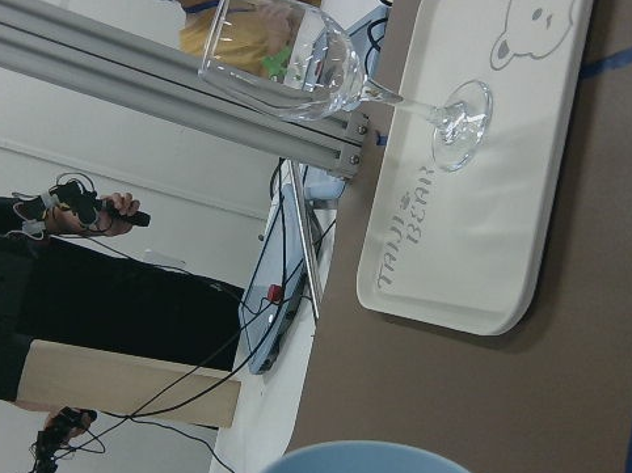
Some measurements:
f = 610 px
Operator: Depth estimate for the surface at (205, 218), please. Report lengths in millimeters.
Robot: 2446
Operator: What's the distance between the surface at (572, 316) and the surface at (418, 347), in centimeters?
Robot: 14.5
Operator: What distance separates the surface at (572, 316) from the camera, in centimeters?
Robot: 31.2
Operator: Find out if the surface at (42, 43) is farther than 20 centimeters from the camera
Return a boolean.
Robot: true
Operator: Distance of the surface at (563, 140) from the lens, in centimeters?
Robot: 34.0
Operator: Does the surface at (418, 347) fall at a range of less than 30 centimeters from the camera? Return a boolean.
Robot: false
